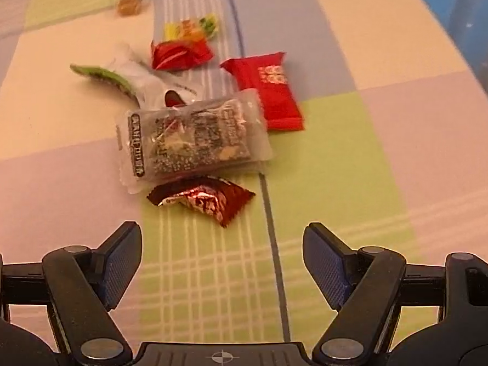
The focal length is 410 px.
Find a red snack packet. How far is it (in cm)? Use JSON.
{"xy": [260, 71], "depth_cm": 26.7}
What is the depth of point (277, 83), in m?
0.266
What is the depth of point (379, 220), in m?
0.215
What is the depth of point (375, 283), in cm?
7.7
